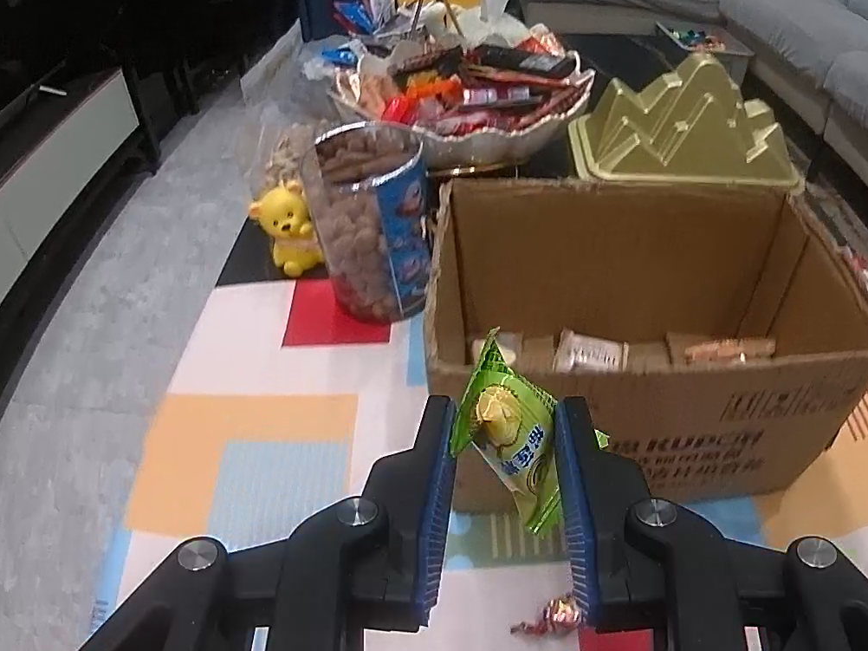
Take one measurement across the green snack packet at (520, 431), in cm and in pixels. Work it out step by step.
Actual size ≈ 2.1 cm
Endpoints: (486, 462), (555, 402)
Apparent size = √((555 − 486)² + (462 − 402)²) = 91 px
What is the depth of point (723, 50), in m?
1.547
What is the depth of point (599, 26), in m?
1.764
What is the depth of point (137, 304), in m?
1.039
